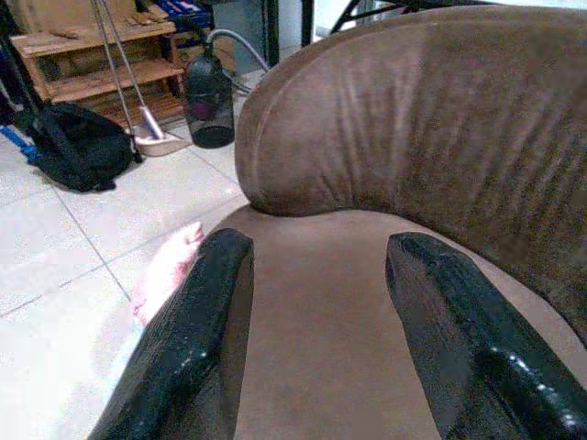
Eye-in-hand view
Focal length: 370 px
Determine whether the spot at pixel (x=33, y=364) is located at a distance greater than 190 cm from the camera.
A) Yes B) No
B) No
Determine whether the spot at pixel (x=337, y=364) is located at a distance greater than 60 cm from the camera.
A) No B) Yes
A) No
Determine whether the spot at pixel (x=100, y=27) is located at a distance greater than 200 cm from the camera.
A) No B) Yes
A) No
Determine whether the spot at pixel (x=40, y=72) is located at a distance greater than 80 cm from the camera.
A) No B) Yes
B) Yes
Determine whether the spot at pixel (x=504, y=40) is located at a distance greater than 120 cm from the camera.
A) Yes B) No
B) No
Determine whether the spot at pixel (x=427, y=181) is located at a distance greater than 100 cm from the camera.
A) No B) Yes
A) No
